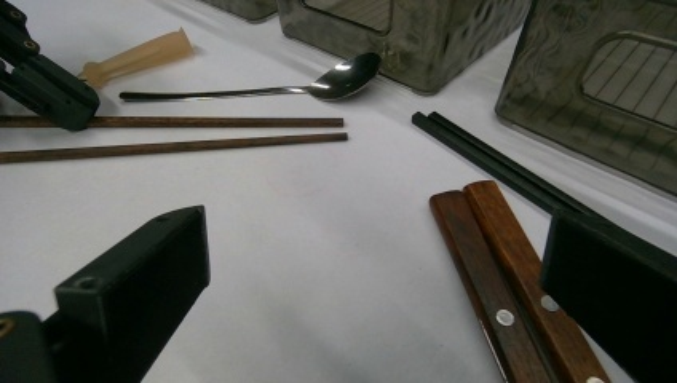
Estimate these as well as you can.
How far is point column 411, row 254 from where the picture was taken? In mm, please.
Point column 411, row 254 sits about 150 mm away.
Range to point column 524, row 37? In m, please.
The camera is 0.167 m from point column 524, row 37.
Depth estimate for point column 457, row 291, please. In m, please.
About 0.138 m from the camera.
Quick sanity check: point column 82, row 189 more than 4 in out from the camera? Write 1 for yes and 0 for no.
1
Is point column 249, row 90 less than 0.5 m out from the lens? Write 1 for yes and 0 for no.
1
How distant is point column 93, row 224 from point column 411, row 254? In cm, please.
My estimate is 15.7 cm.
